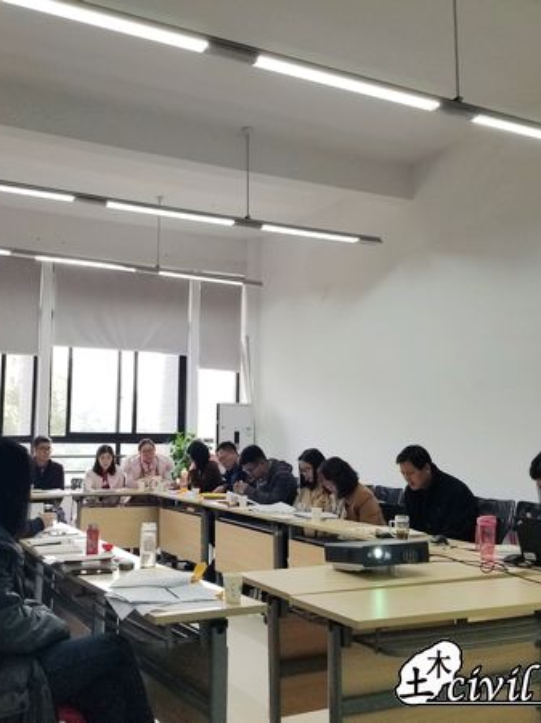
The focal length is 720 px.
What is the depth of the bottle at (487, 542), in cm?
325.1
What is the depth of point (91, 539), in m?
3.487
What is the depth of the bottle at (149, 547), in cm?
333.9
